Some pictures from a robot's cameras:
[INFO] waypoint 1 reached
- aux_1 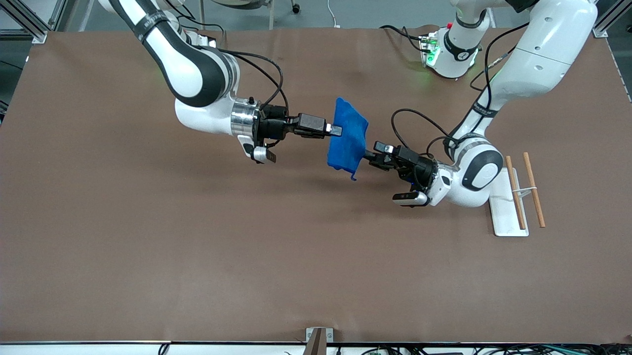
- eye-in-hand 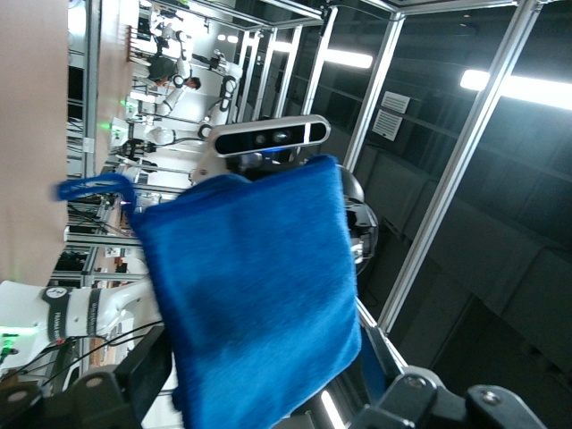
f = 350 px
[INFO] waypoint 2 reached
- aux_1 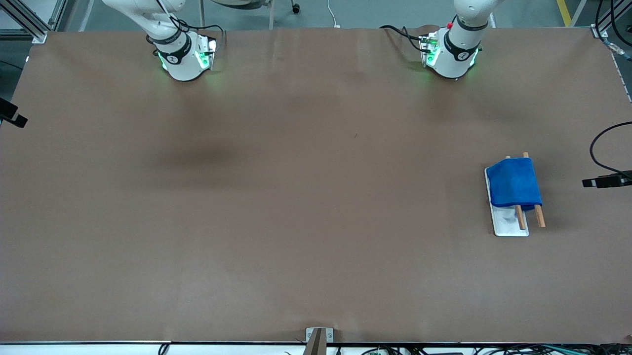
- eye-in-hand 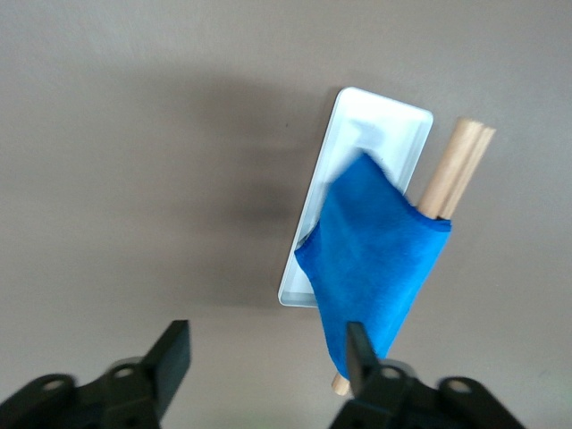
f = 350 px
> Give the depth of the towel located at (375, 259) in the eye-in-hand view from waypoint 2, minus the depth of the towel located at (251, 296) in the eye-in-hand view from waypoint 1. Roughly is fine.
5 in
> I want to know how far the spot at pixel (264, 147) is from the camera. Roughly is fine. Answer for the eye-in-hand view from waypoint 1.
10 in
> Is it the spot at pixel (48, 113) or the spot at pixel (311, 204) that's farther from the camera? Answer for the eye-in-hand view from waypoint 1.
the spot at pixel (48, 113)
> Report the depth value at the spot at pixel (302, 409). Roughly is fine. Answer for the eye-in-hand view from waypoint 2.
19 in
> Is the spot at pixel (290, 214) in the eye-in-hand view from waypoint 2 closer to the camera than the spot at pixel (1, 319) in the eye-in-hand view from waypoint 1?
yes
